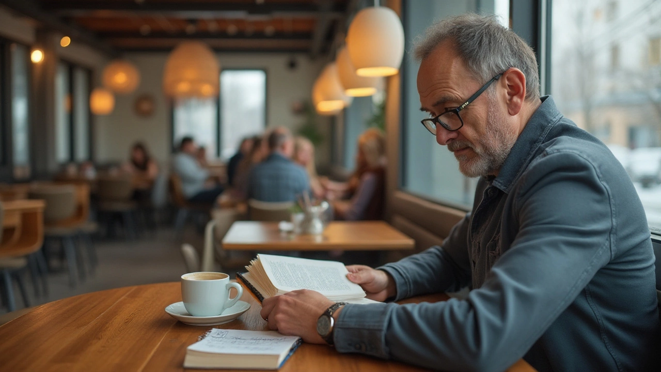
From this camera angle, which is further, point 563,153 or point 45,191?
point 45,191

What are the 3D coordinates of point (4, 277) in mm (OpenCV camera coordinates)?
(-1963, 552, 3307)

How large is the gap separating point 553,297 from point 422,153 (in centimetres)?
342

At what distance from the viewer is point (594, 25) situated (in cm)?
232

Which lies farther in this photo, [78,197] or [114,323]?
[78,197]

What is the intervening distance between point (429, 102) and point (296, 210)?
1928 millimetres

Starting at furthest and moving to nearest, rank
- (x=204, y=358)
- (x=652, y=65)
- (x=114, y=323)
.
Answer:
(x=652, y=65) → (x=114, y=323) → (x=204, y=358)

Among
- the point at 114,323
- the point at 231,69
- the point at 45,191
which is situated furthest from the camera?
the point at 231,69

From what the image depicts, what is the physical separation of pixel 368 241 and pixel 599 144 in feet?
5.75

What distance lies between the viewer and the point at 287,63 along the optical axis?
1159 cm

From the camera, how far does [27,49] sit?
26.8 feet

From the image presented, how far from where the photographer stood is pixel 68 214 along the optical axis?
16.7 feet

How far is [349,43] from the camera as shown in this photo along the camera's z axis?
3127 millimetres

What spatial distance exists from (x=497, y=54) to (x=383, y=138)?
3662mm

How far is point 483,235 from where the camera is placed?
1303 mm

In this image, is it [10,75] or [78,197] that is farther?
[10,75]

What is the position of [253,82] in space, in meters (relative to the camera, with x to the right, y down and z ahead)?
(-1.64, -2.18, 11.64)

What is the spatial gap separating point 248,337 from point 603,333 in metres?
0.71

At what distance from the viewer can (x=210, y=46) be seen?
11.2 m

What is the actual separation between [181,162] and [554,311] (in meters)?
7.36

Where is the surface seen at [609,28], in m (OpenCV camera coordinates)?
(1.12, -0.63, 2.20)

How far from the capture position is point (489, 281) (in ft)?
3.14

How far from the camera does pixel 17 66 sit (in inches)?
312
